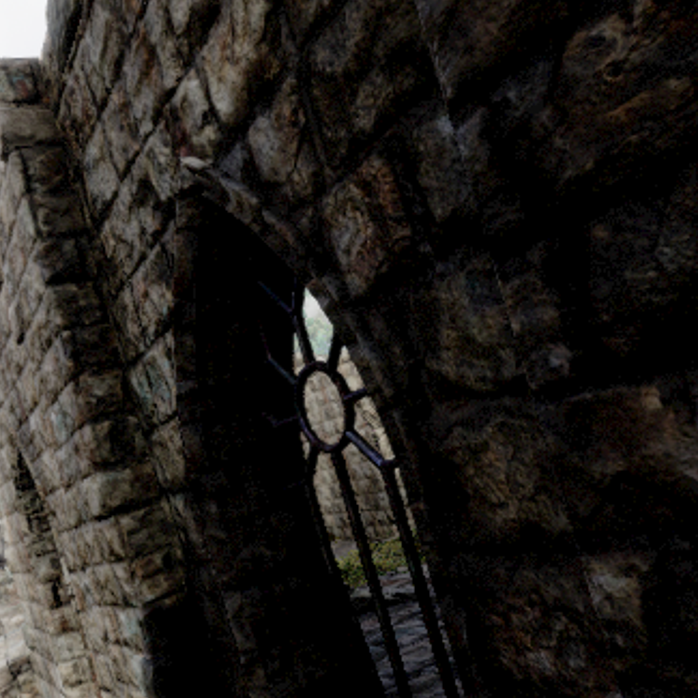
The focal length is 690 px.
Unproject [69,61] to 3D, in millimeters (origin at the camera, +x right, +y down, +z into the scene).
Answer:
(-1836, -1829, 4639)

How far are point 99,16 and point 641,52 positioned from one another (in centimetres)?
366

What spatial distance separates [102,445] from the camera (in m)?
4.59

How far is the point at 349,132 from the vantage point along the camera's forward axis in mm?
2521

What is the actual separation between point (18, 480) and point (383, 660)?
219 inches

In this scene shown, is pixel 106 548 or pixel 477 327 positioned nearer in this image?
pixel 477 327

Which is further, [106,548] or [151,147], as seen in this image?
[106,548]

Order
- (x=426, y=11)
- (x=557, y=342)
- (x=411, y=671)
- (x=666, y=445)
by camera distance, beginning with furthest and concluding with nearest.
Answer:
(x=411, y=671), (x=426, y=11), (x=557, y=342), (x=666, y=445)

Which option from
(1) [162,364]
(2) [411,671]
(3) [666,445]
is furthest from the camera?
(2) [411,671]

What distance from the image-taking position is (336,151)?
259 centimetres

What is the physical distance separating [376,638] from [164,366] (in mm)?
6513

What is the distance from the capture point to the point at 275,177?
292cm

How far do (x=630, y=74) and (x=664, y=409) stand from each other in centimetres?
60

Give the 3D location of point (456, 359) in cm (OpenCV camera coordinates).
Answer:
(33, 5, 225)

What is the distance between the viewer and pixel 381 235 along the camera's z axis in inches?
96.8

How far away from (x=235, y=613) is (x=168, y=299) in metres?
1.91

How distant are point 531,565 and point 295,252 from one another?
153cm

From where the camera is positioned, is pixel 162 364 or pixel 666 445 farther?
pixel 162 364

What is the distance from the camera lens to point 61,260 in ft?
15.8

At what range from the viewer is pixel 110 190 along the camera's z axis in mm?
4444

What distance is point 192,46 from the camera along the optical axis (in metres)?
3.31

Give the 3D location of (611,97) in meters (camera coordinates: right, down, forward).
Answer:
(0.46, -0.44, 1.37)

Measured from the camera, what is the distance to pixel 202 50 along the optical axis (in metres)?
3.23
